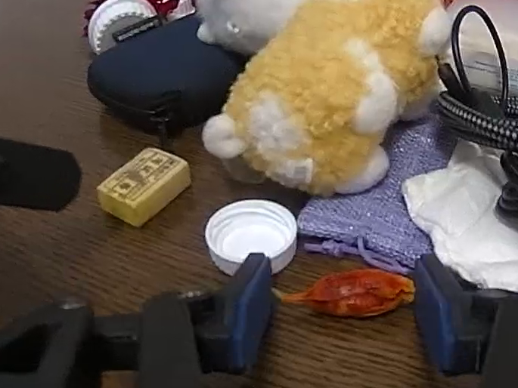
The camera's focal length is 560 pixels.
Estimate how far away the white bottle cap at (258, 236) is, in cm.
18.7
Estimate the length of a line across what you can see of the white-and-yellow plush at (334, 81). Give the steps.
True span ≈ 5.1 cm
Endpoints: (270, 40), (394, 120)
Span in pixels = sqrt((394 - 270)^2 + (120 - 40)^2) = 148 px
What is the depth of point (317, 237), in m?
0.188
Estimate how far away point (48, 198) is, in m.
0.148
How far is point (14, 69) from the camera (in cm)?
30.8
